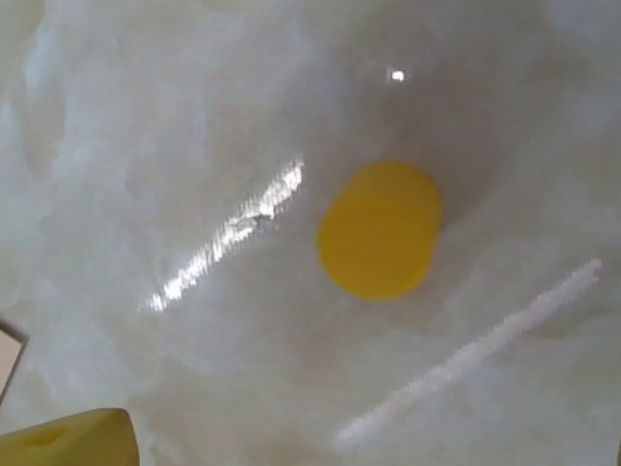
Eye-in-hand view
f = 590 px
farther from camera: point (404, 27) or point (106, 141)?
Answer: point (106, 141)
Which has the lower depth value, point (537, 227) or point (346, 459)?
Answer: point (537, 227)
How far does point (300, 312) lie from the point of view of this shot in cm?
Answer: 16.1 centimetres
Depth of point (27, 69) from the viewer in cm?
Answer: 15.6 centimetres
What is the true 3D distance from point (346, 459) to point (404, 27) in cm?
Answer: 12.4 centimetres
